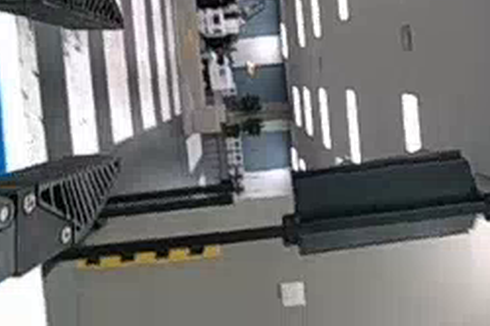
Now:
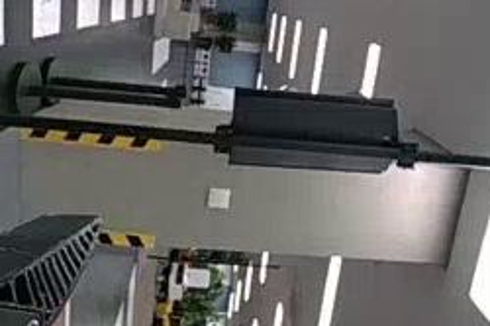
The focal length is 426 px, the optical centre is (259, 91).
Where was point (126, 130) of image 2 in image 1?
[188, 241]
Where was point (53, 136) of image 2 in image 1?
[110, 262]
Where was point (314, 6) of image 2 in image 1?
[334, 73]
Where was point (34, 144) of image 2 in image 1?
[90, 273]
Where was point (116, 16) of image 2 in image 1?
[148, 124]
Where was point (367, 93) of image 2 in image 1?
[415, 147]
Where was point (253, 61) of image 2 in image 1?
[284, 139]
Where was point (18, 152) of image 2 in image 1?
[74, 284]
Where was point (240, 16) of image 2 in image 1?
[262, 98]
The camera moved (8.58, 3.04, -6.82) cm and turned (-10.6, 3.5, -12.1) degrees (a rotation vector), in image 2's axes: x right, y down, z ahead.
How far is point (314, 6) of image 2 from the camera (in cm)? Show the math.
Match in image 1: (334, 73)
Lens distortion: small
With the camera's turn undone = (334, 73) rotated by (10.6, -3.5, 12.1) degrees = (319, 7)
Parallax in x = 319 − 314 = 5 px, too small to triangulate
Depth by eye ≈ 714.4 cm
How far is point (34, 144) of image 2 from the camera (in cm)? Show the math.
Match in image 1: (90, 273)
Lens distortion: small
With the camera's turn undone = (90, 273) rotated by (10.6, -3.5, 12.1) degrees = (43, 150)
Parallax in x = 43 − 34 = 9 px, too small to triangulate
Depth by eye ≈ 228.6 cm
